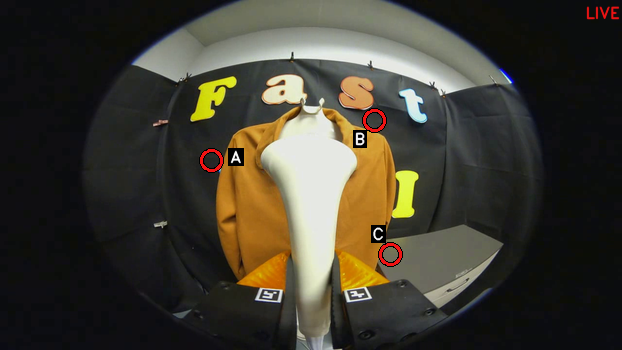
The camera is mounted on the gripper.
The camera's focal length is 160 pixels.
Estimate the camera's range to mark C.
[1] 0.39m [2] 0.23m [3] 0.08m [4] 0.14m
1
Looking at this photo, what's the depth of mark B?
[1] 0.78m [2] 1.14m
1
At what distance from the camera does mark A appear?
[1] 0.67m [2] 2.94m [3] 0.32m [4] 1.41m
1
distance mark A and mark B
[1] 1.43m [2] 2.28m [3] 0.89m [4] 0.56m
3
